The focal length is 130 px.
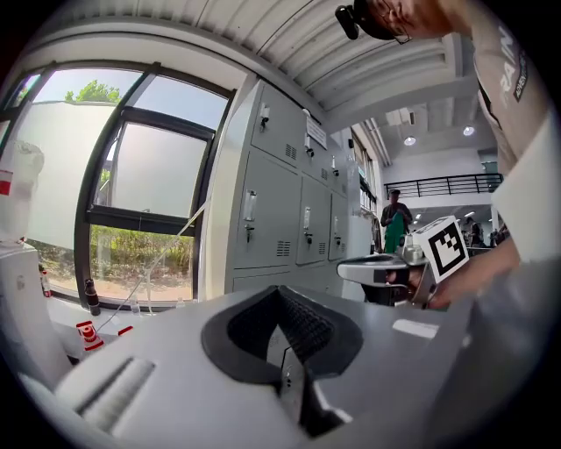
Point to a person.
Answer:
[396,210]

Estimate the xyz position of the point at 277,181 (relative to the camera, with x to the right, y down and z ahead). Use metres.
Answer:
(-0.011, -0.173, 0.526)

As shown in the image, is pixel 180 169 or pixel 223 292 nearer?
pixel 223 292

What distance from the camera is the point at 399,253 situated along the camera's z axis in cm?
17.6

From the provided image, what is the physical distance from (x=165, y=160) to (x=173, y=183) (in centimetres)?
21.5

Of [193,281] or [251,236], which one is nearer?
[251,236]

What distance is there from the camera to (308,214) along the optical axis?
637 millimetres

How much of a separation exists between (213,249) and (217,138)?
100.0 centimetres

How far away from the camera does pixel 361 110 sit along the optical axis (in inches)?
50.97

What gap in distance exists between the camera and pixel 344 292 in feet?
3.05

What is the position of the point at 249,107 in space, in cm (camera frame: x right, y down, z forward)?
(-13.7, -51.8, 47.1)

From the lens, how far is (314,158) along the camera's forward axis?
0.71 m

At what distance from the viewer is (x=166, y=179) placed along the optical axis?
831 millimetres

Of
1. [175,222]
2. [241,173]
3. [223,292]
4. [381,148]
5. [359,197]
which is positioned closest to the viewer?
[223,292]

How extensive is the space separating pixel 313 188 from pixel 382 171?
751.8 centimetres

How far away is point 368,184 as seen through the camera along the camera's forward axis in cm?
419.1

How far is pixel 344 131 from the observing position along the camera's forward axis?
2.36 m

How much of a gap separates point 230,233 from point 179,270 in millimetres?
858
